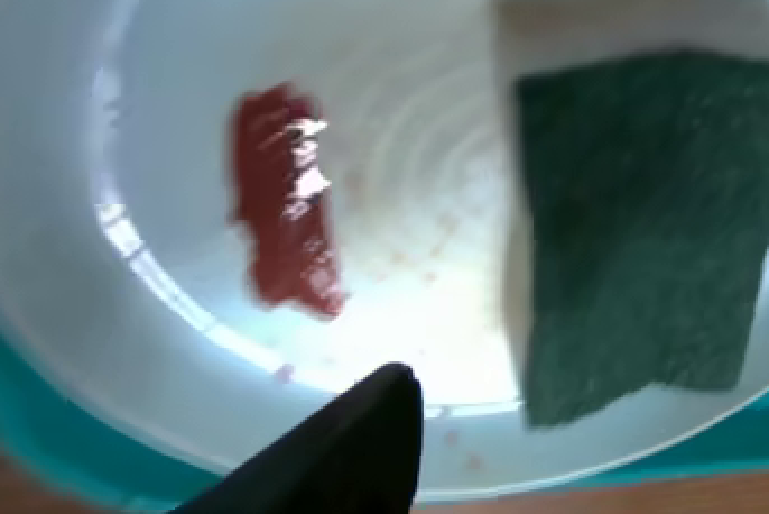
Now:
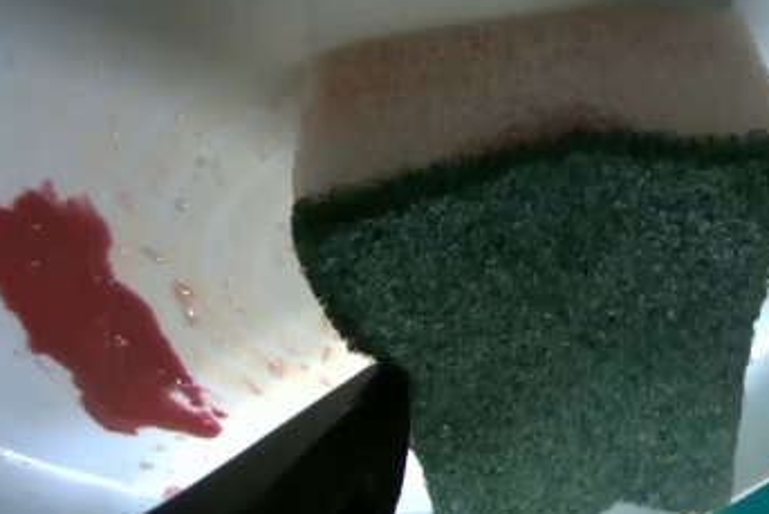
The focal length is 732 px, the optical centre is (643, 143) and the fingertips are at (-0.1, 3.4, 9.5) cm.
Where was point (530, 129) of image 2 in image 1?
[651, 44]
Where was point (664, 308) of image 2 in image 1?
[719, 189]
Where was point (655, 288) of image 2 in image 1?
[716, 171]
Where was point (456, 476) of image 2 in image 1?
[553, 322]
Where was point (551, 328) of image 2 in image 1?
[641, 201]
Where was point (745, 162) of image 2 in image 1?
out of view
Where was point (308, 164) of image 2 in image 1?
[507, 62]
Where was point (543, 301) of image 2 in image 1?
[643, 176]
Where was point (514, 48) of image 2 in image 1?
[638, 3]
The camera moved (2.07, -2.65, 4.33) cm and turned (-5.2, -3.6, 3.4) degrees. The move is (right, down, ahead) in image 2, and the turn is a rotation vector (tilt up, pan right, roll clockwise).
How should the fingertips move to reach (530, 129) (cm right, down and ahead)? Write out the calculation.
Same point in image 1: (651, 44)
Lens distortion: small
With the camera's turn undone = (651, 44) rotated by (5.2, 3.6, -3.4) degrees = (690, -27)
Disparity in x = 690 - 530 = 160 px
Pixels from centre = 690 - 643 = 47 px
Depth = (focal length × move right - pixels from centre × move ahead) / disparity = (732 × 2.07 - 47 × 4.33) / 160 = (1515.24 - 203.51) / 160 = 1311.73 / 160 = 8.2 cm
Right of the camera = (x - centre x) × depth / focal length = (530 - 643) × 8.2 / 732 = -1.3 cm
Down from the camera = (y - centre y) × depth / focal length = (129 - 143) × 8.2 / 732 = -0.2 cm
Offset = (right, down, depth) - fingertips = (-1.3, -0.2, 8.2) - (-0.1, 3.4, 9.5) = (-1.2, -3.6, -1.3) cm
Between the fingers? no
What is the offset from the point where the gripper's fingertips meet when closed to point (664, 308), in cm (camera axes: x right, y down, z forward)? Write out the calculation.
Same point in image 1: (719, 189)
Lens distortion: small
With the camera's turn undone = (719, 189) rotated by (5.2, 3.6, -3.4) degrees = (766, 117)
Disparity in y = 117 - 308 = -191 px
Pixels from centre = 117 - 143 = -26 px
Depth = (focal length × move down - pixels from centre × move ahead) / disparity = (732 × (-2.65) - (-26) × 4.33) / (-191) = (-1939.8 - (-112.58)) / (-191) = -1827.22 / (-191) = 9.6 cm
Right of the camera = (x - centre x) × depth / focal length = (664 - 643) × 9.6 / 732 = 0.3 cm
Down from the camera = (y - centre y) × depth / focal length = (308 - 143) × 9.6 / 732 = 2.2 cm
Offset = (right, down, depth) - fingertips = (0.3, 2.2, 9.6) - (-0.1, 3.4, 9.5) = (0.4, -1.2, 0.1) cm
Between the fingers? maybe
